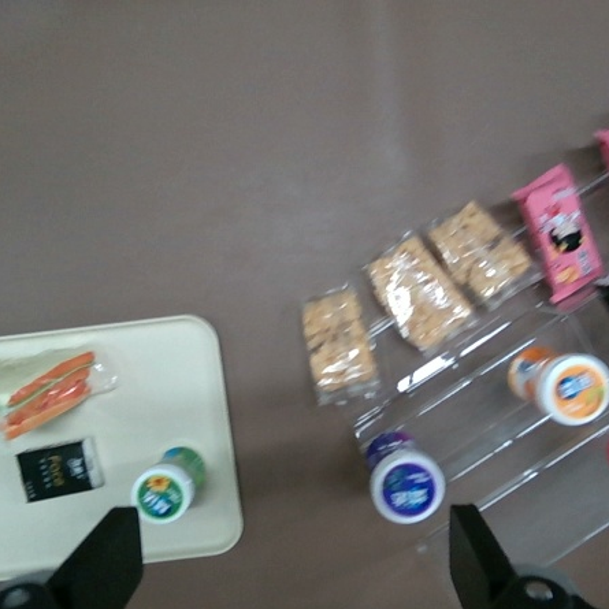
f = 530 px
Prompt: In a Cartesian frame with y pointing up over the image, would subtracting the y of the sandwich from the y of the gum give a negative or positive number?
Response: negative

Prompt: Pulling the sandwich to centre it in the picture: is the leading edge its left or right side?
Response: right

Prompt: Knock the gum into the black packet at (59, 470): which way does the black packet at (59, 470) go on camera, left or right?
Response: left

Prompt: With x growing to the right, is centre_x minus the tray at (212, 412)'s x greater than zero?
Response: yes

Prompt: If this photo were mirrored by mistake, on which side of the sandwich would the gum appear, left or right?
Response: left

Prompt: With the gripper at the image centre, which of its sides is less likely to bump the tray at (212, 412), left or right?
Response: right

